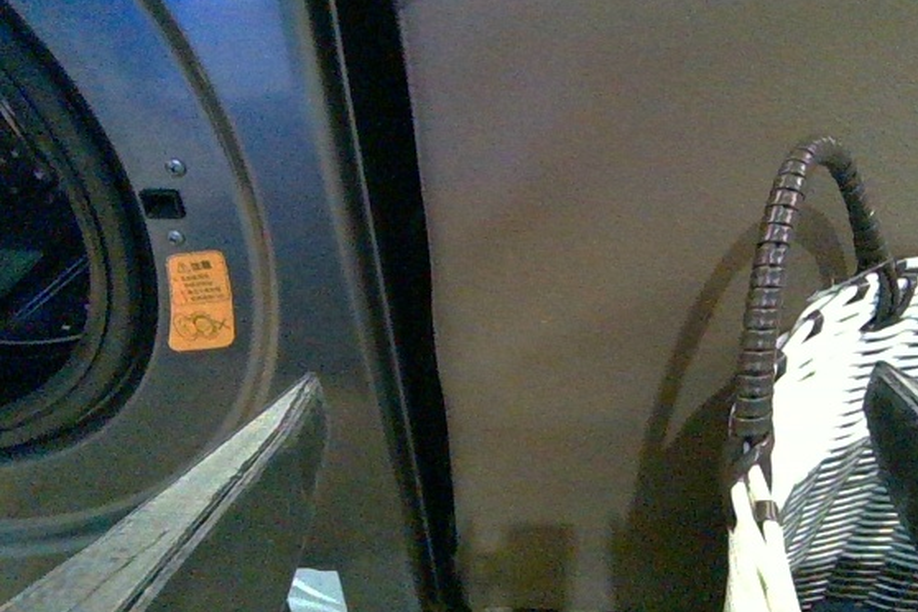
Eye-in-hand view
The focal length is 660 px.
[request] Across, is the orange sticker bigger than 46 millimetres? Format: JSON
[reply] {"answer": false}
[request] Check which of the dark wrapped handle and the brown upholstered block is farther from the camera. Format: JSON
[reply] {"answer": "brown upholstered block"}
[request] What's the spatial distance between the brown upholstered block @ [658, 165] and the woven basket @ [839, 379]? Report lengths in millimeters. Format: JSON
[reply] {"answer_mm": 126}
